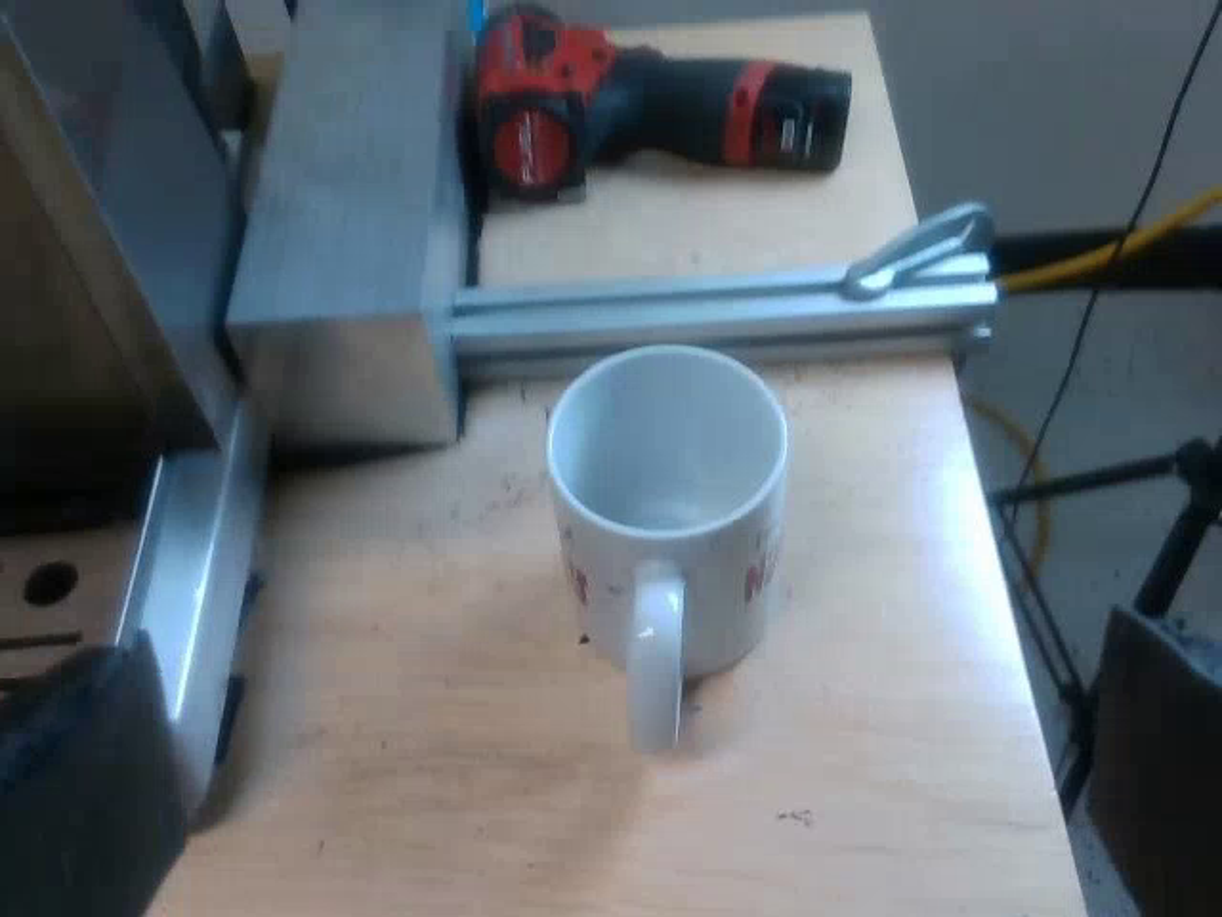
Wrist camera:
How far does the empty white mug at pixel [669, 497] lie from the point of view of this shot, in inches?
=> 17.8 in
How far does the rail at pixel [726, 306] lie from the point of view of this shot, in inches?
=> 20.2 in
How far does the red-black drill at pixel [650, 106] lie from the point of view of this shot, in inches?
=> 23.6 in
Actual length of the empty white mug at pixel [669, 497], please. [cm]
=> 12.5 cm
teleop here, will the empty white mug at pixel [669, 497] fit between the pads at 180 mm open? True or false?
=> True
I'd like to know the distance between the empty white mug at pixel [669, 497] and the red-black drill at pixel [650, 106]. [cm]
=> 24.6 cm
